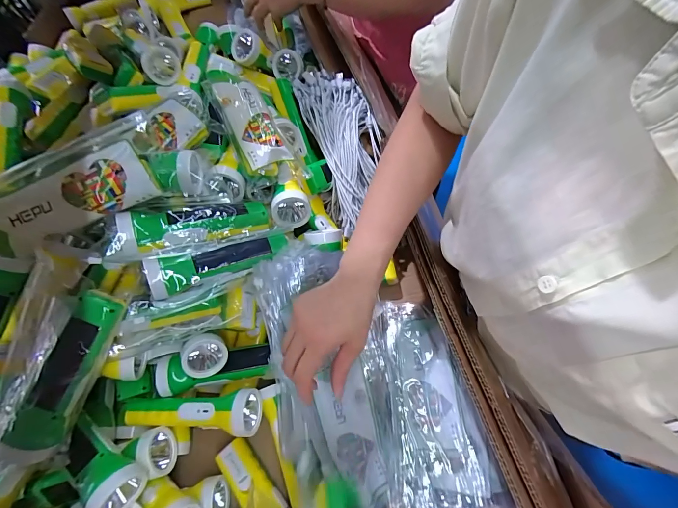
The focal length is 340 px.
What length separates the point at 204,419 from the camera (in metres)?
0.397

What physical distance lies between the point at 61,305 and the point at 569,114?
0.451 meters

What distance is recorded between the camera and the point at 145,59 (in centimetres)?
50.7

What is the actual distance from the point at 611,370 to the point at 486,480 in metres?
0.297

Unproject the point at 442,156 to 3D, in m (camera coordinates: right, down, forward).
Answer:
(0.111, -0.105, 0.360)

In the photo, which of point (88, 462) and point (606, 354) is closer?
point (606, 354)

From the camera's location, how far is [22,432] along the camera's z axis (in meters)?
0.315

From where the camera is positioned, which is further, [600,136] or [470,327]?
[470,327]

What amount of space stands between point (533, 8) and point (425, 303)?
0.392m

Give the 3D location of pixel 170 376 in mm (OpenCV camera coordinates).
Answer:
(-213, 155, 423)

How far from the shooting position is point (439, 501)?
16.45 inches

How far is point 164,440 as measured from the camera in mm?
404

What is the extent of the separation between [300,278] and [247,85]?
0.951 ft

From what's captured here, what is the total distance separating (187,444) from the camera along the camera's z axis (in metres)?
0.443

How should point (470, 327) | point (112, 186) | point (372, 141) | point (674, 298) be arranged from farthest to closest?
1. point (372, 141)
2. point (470, 327)
3. point (112, 186)
4. point (674, 298)

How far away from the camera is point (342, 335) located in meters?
0.328

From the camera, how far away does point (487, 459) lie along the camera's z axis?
0.424m

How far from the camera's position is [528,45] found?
0.210 metres

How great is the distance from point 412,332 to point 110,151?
1.434ft

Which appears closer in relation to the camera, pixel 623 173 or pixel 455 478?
pixel 623 173

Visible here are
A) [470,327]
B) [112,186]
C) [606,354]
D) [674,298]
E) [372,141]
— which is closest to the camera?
[674,298]

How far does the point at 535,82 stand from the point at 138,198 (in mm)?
369

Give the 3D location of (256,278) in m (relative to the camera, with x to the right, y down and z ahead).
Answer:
(-0.098, 0.029, 0.397)
